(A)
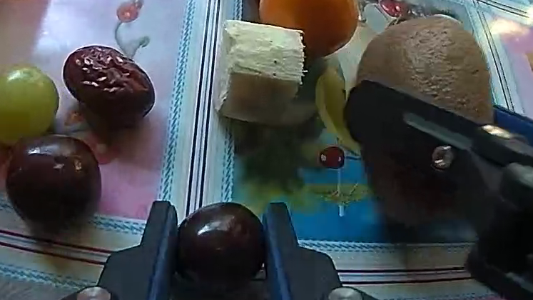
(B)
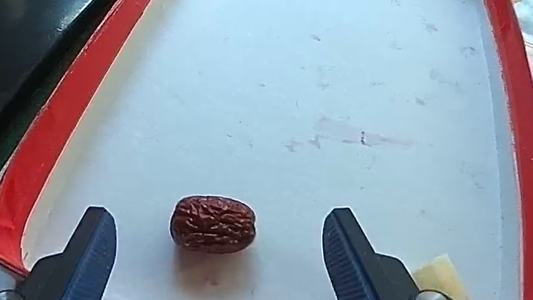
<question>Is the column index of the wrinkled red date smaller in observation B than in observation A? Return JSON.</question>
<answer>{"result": "no"}</answer>
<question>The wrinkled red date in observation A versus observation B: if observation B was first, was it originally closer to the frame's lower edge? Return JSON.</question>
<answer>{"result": "yes"}</answer>
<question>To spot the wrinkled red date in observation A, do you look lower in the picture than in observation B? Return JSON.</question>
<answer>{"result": "no"}</answer>
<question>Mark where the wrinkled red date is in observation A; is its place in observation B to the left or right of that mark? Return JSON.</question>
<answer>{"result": "right"}</answer>
